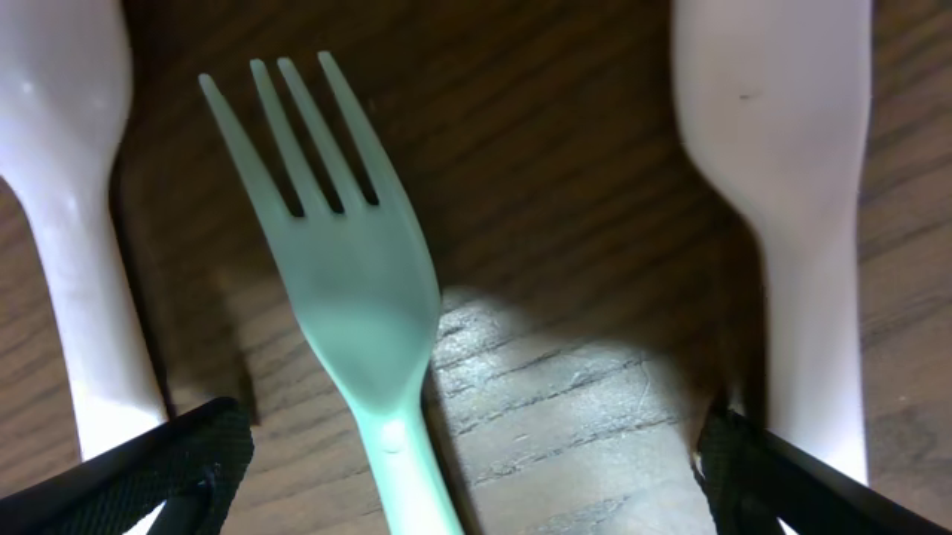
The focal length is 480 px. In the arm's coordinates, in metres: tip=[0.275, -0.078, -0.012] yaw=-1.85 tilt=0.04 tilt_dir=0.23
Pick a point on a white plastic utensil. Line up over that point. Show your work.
White plastic utensil: at (771, 54)
Spot straight below the gripper: (471, 430)
Gap right in the picture ≈ 0.040 m
Gap up in the picture ≈ 0.070 m
Picture right, in the arm's axes = (cos(yaw), sin(yaw)) = (cos(-1.85), sin(-1.85)) = (-0.276, -0.961)
Picture up, in the arm's axes = (-sin(yaw), cos(yaw)) = (0.961, -0.276)
Move = gap right × picture right + gap up × picture up = 0.040 × (-0.276, -0.961) + 0.070 × (0.961, -0.276) = (0.056, -0.058) m
Goal = tip + move = (0.275, -0.078) + (0.056, -0.058) = (0.331, -0.136) m
Length of the move = √(0.056² + (-0.058)²) = 0.081 m
Lined up before the move (within 0.02 m)? 0.081 ≥ 0.02, so no
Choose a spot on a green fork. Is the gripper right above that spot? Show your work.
Green fork: at (351, 254)
Spot straight below the gripper: (471, 430)
Gap right in the picture ≈ -0.020 m
Gap up in the picture ≈ 0.039 m
Picture right, in the arm's axes = (cos(yaw), sin(yaw)) = (cos(-1.85), sin(-1.85)) = (-0.276, -0.961)
Picture up, in the arm's axes = (-sin(yaw), cos(yaw)) = (0.961, -0.276)
Move = gap right × picture right + gap up × picture up = -0.020 × (-0.276, -0.961) + 0.039 × (0.961, -0.276) = (0.043, 0.008) m
Goal = tip + move = (0.275, -0.078) + (0.043, 0.008) = (0.318, -0.070) m
Length of the move = √(0.043² + 0.008²) = 0.044 m
Lined up (within 0.02 m)? 0.044 ≥ 0.02, so no
